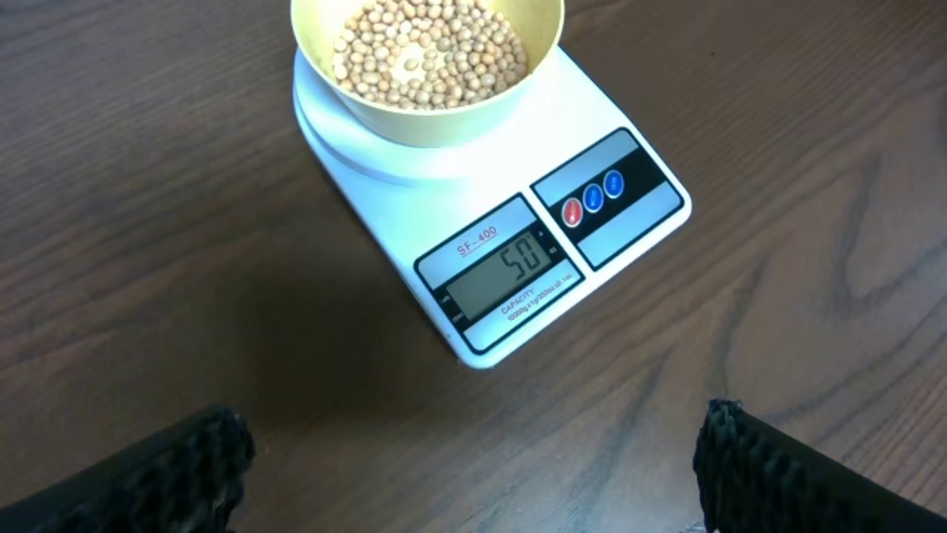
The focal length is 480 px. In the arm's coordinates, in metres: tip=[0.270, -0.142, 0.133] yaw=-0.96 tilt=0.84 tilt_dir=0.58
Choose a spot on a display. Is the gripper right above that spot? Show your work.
Display: pixel (518, 261)
Spot straight below the gripper: (462, 450)
Gap right in the picture ~ 0.026 m
Gap up in the picture ~ 0.088 m
Picture right, in the arm's axes = (cos(yaw), sin(yaw)) = (cos(-0.96), sin(-0.96)) = (0.574, -0.819)
Picture up, in the arm's axes = (-sin(yaw), cos(yaw)) = (0.819, 0.574)
Move = gap right * picture right + gap up * picture up = 0.026 * (0.574, -0.819) + 0.088 * (0.819, 0.574) = (0.087, 0.029) m
Target = tip + move = (0.270, -0.142) + (0.087, 0.029) = (0.357, -0.113) m
Length of the move = sqrt(0.087**2 + 0.029**2) = 0.092 m
Lined up (within 0.02 m)? 0.092 >= 0.02, so no
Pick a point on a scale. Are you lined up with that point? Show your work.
Scale: pixel (511, 216)
Spot straight below the gripper: (462, 450)
Gap right in the picture ~ 0.023 m
Gap up in the picture ~ 0.111 m
Picture right, in the arm's axes = (cos(yaw), sin(yaw)) = (cos(-0.96), sin(-0.96)) = (0.574, -0.819)
Picture up, in the arm's axes = (-sin(yaw), cos(yaw)) = (0.819, 0.574)
Move = gap right * picture right + gap up * picture up = 0.023 * (0.574, -0.819) + 0.111 * (0.819, 0.574) = (0.104, 0.045) m
Target = tip + move = (0.270, -0.142) + (0.104, 0.045) = (0.374, -0.097) m
Length of the move = sqrt(0.104**2 + 0.045**2) = 0.113 m
Lined up (within 0.02 m)? 0.113 >= 0.02, so no
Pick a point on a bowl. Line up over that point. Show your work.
Bowl: pixel (412, 126)
Spot straight below the gripper: (462, 450)
Gap right in the picture ~ -0.026 m
Gap up in the picture ~ 0.134 m
Picture right, in the arm's axes = (cos(yaw), sin(yaw)) = (cos(-0.96), sin(-0.96)) = (0.574, -0.819)
Picture up, in the arm's axes = (-sin(yaw), cos(yaw)) = (0.819, 0.574)
Move = gap right * picture right + gap up * picture up = -0.026 * (0.574, -0.819) + 0.134 * (0.819, 0.574) = (0.095, 0.098) m
Target = tip + move = (0.270, -0.142) + (0.095, 0.098) = (0.365, -0.044) m
Length of the move = sqrt(0.095**2 + 0.098**2) = 0.136 m
Lined up already (within 0.02 m)? 0.136 >= 0.02, so no
